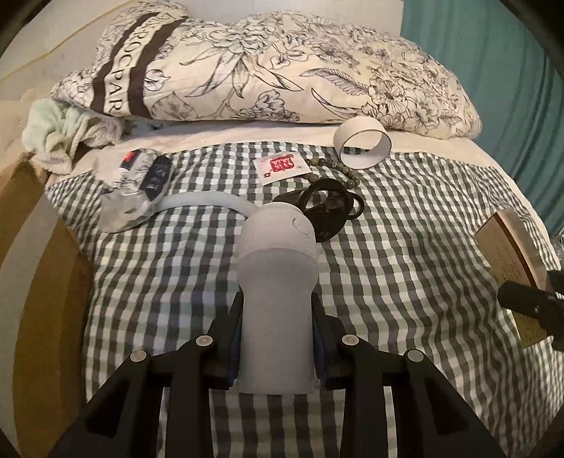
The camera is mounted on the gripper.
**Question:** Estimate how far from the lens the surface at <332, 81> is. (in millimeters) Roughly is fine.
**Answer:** roughly 314mm

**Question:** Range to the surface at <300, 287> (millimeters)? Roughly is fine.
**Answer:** roughly 95mm

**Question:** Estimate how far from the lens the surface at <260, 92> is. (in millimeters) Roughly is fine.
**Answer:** roughly 302mm

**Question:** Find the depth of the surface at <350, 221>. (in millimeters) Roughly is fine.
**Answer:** roughly 229mm

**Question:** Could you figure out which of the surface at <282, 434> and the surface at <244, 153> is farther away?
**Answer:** the surface at <244, 153>

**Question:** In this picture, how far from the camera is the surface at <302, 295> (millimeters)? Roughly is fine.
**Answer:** roughly 93mm

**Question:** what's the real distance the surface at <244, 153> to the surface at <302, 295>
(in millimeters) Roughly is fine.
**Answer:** roughly 259mm

